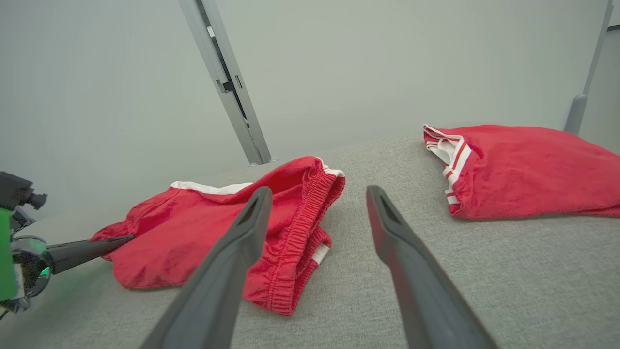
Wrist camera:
Q: How far away from the viewer does point [493, 173] sit? Roughly is fine.
A: 23 cm
Q: is the garment at [193, 233] nearer to camera compared to point [162, 93]
A: yes
Q: Point [337, 37] and point [226, 129]: which of them is farther from the lens?
A: point [226, 129]
Q: what depth is the grey metal post at [233, 87] at
Roughly is fine.
A: 67 cm
Q: Report the point-to-point distance between the grey metal post at [233, 87] and the garment at [193, 233]. Roughly is fine.
A: 53 cm
Q: Order point [288, 172] and point [72, 236] by distance to the camera: which is closest?
A: point [288, 172]
Q: What is the depth value of point [436, 295]? Roughly is fine.
A: 6 cm
